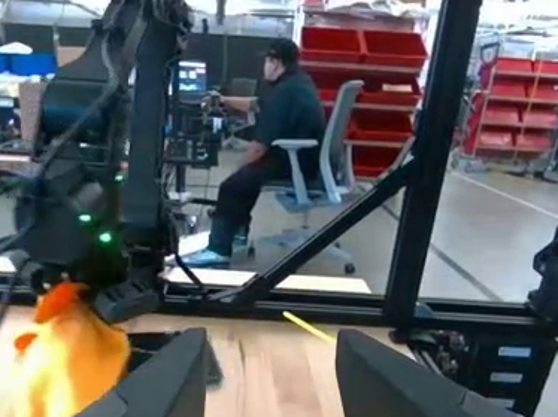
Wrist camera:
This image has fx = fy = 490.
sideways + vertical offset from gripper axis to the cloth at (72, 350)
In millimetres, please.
Left: 159 mm, down: 175 mm.

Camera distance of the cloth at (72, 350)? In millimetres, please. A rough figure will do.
460 mm.

